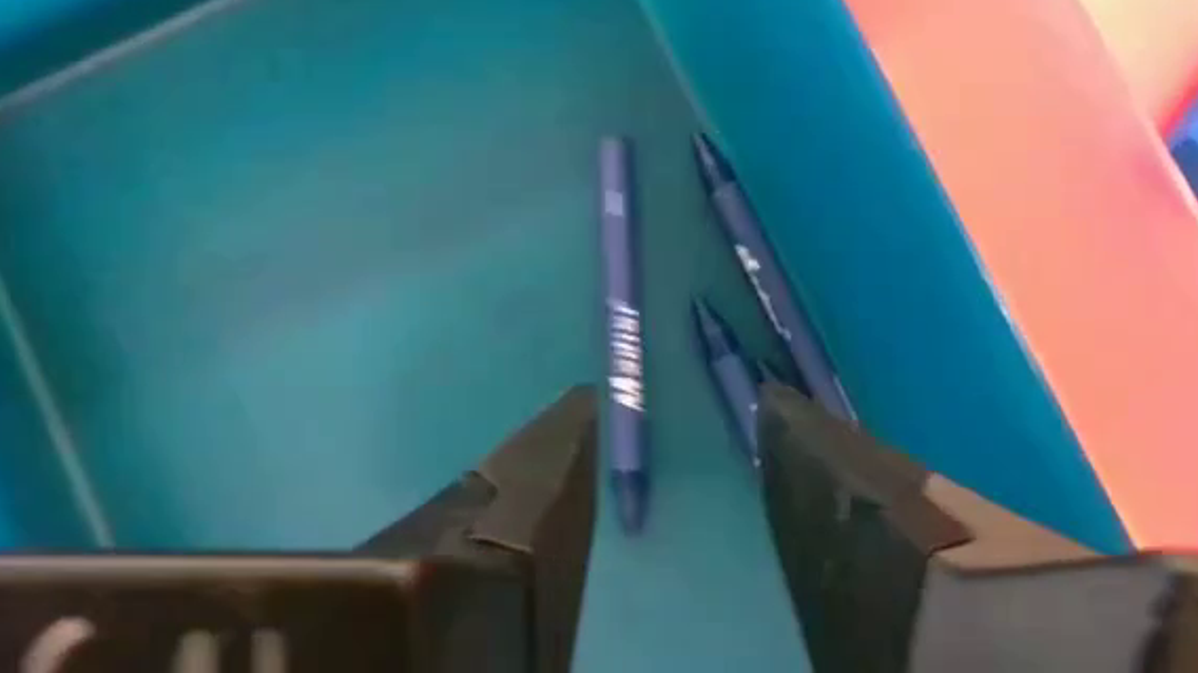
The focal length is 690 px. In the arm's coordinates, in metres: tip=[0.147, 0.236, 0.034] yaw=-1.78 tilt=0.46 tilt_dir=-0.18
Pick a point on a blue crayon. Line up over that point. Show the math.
Blue crayon: at (625, 406)
Spot straight below the gripper: (674, 406)
Error right in the picture ~ -0.011 m
Error up in the picture ~ 0.000 m
Picture right, in the arm's axes = (cos(yaw), sin(yaw)) = (cos(-1.78), sin(-1.78)) = (-0.208, -0.978)
Picture up, in the arm's axes = (-sin(yaw), cos(yaw)) = (0.978, -0.208)
Move = error right * picture right + error up * picture up = -0.011 * (-0.208, -0.978) + 0.000 * (0.978, -0.208) = (0.002, 0.011) m
New position = tip + move = (0.147, 0.236) + (0.002, 0.011) = (0.149, 0.247) m
Distance to move = sqrt(0.002**2 + 0.011**2) = 0.011 m
Lined up already (within 0.02 m)? 0.011 < 0.02, so yes
